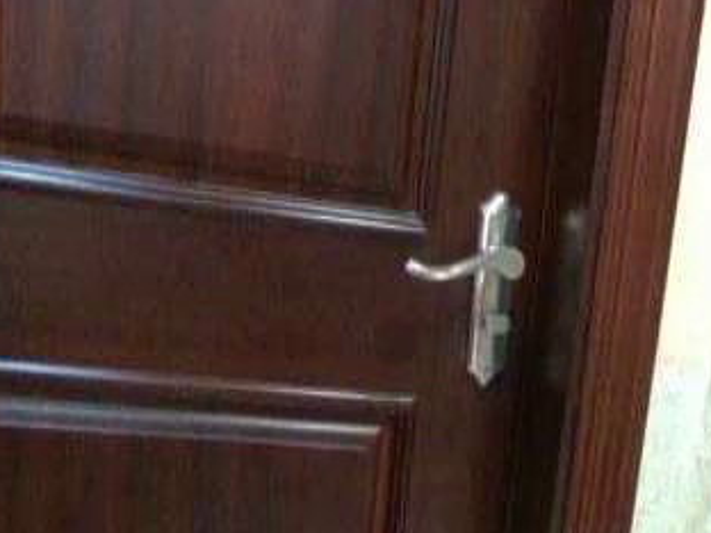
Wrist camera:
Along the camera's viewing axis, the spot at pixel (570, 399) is 0.654 meters out.
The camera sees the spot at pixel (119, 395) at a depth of 0.672 meters.
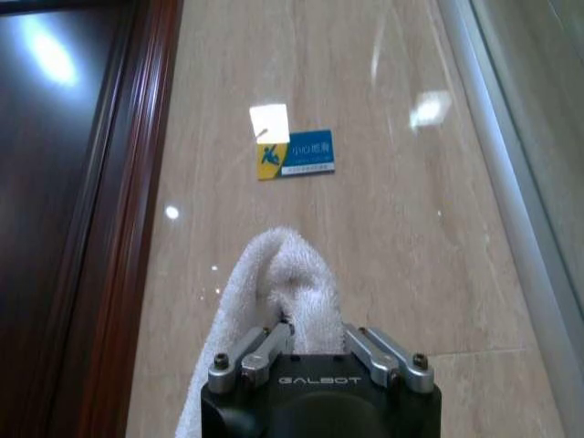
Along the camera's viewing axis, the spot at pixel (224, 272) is 0.441 meters out.
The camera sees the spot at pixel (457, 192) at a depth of 0.467 meters.
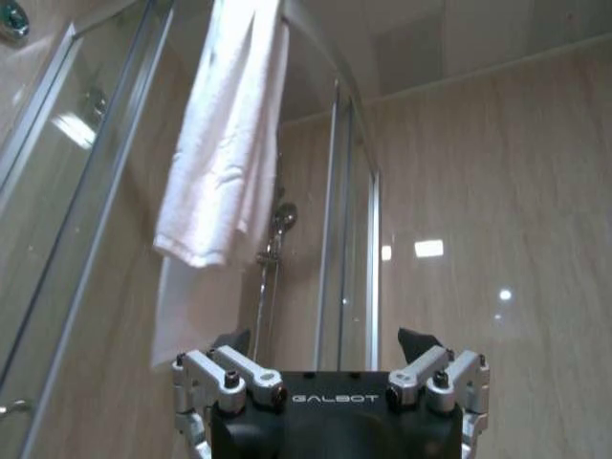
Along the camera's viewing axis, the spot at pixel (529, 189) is 1.078 meters out.
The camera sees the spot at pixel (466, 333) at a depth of 0.991 meters.
